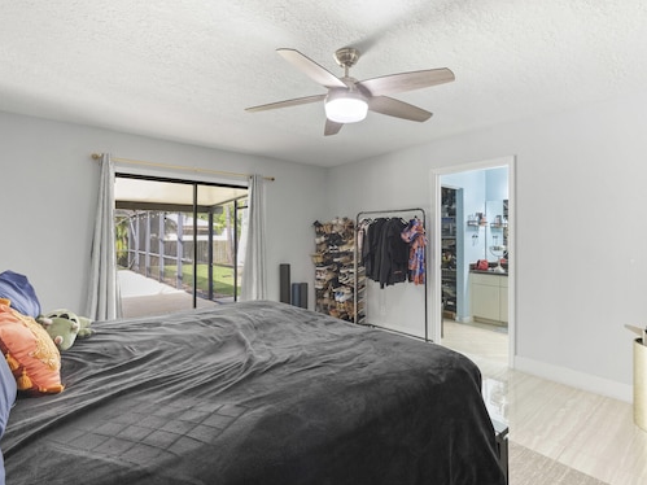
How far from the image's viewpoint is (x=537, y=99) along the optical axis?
2.99m

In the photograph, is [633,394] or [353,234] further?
[353,234]

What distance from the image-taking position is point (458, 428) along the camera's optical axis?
148 centimetres

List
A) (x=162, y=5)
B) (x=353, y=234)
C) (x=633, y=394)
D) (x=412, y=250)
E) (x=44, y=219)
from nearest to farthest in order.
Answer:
1. (x=162, y=5)
2. (x=633, y=394)
3. (x=44, y=219)
4. (x=412, y=250)
5. (x=353, y=234)

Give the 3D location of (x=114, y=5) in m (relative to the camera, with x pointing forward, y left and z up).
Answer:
(1.84, 1.02, 1.16)

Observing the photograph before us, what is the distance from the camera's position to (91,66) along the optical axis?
97.3 inches

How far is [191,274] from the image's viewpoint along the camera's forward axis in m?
4.75

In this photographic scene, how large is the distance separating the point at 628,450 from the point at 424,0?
110 inches

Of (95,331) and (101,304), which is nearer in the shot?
(95,331)

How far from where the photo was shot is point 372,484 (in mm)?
1162

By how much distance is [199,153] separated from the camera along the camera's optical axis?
445 cm

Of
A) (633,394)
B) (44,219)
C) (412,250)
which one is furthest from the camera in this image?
(412,250)

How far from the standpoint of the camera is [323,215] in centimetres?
566

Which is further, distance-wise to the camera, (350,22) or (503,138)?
(503,138)

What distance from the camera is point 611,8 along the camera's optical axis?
71.8 inches

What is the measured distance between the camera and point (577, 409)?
275 cm

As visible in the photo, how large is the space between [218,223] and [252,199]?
57 centimetres

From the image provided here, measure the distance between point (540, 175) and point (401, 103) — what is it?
190 centimetres

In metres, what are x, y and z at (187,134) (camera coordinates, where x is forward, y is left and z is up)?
(3.96, 1.44, 1.15)

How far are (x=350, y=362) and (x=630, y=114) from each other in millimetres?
2991

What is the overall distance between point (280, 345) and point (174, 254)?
325 cm

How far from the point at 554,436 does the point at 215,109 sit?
3.52 m

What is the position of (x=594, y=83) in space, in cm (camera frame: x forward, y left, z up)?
(267, -195, 114)
